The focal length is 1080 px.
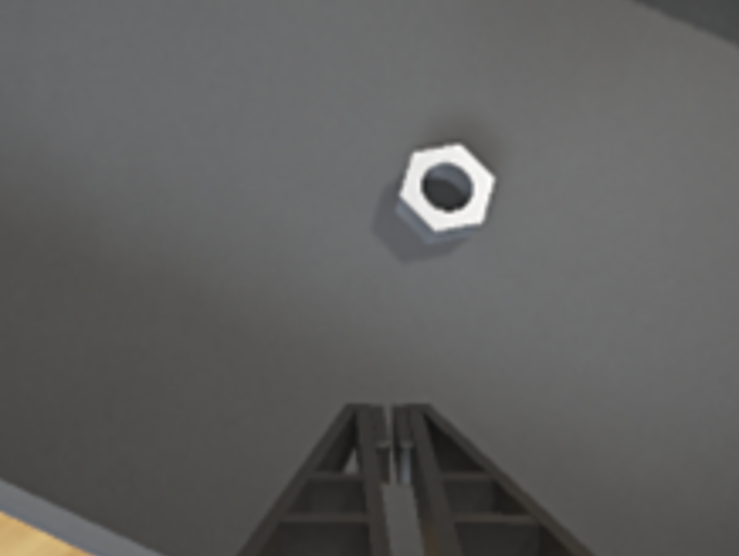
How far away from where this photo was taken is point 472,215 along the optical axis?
0.248 m

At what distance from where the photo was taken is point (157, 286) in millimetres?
244

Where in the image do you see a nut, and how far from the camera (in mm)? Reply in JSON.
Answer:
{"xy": [462, 177], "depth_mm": 256}

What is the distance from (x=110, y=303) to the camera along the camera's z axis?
0.242 m

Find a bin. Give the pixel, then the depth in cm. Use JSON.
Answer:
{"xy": [225, 62], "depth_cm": 26.3}

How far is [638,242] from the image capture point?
0.263 m

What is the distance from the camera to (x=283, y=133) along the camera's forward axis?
26.0 cm

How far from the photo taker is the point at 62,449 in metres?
0.231
